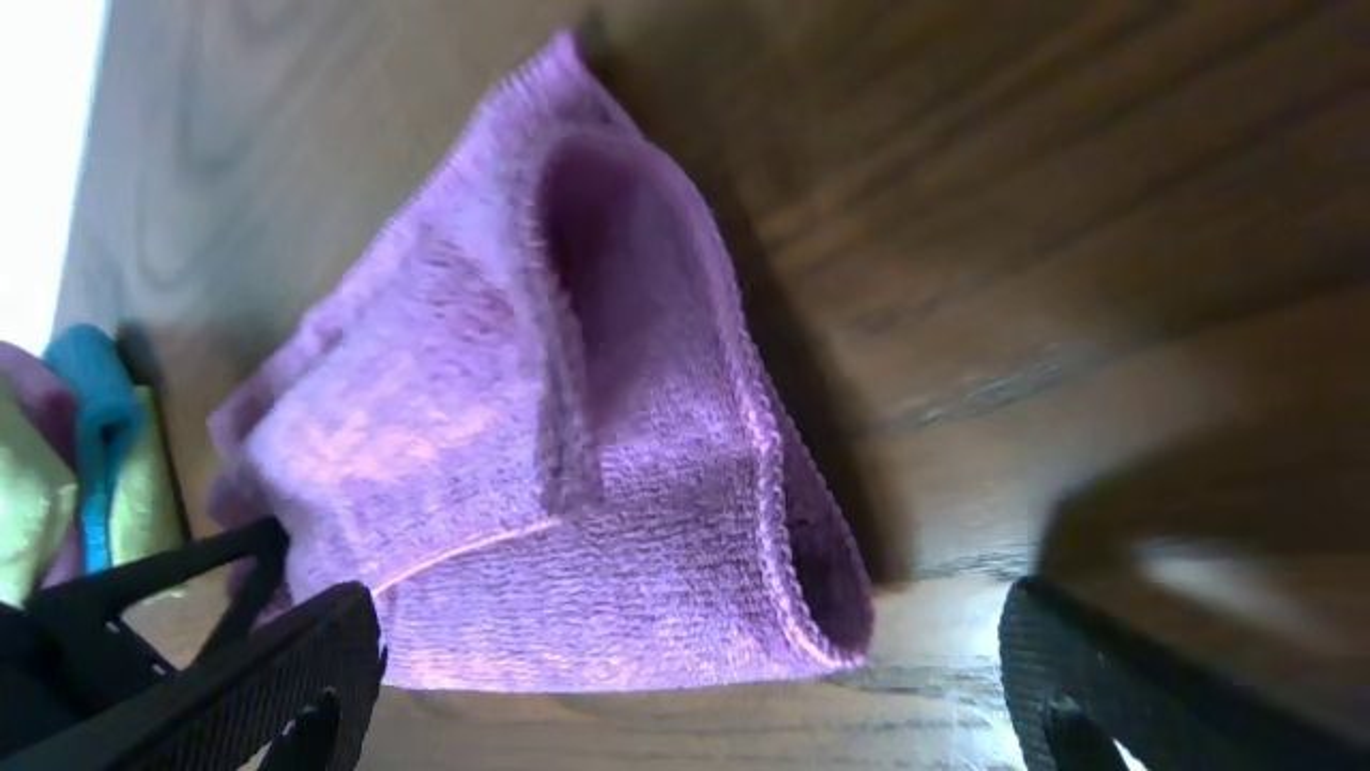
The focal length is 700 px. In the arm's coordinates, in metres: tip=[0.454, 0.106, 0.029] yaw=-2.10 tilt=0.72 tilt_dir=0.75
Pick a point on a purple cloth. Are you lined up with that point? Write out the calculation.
Purple cloth: at (572, 590)
Going straight down, the gripper lands at: (758, 582)
Error right in the image ≈ -0.048 m
Error up in the image ≈ -0.020 m
Image right, in the arm's axes = (cos(yaw), sin(yaw)) = (cos(-2.10), sin(-2.10)) = (-0.505, -0.863)
Image up, in the arm's axes = (-sin(yaw), cos(yaw)) = (0.863, -0.505)
Move = error right * image right + error up * image up = -0.048 * (-0.505, -0.863) + (-0.020) * (0.863, -0.505) = (0.007, 0.052) m
Goal = tip + move = (0.454, 0.106) + (0.007, 0.052) = (0.461, 0.158) m
Length of the move = sqrt(0.007^2 + 0.052^2) = 0.052 m
Lined up (within 0.02 m)? 0.052 >= 0.02, so no
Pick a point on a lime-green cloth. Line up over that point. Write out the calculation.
Lime-green cloth: at (35, 474)
Going straight down, the gripper lands at: (758, 582)
Error right in the image ≈ -0.402 m
Error up in the image ≈ -0.071 m (as if seen from straight overhead; perspective puts the point's pixel above the landing spot)
Image right, in the arm's axes = (cos(yaw), sin(yaw)) = (cos(-2.10), sin(-2.10)) = (-0.505, -0.863)
Image up, in the arm's axes = (-sin(yaw), cos(yaw)) = (0.863, -0.505)
Move = error right * image right + error up * image up = -0.402 * (-0.505, -0.863) + (-0.071) * (0.863, -0.505) = (0.142, 0.383) m
Goal = tip + move = (0.454, 0.106) + (0.142, 0.383) = (0.596, 0.489) m
Length of the move = sqrt(0.142^2 + 0.383^2) = 0.408 m
Lined up before the move (within 0.02 m)? 0.408 >= 0.02, so no
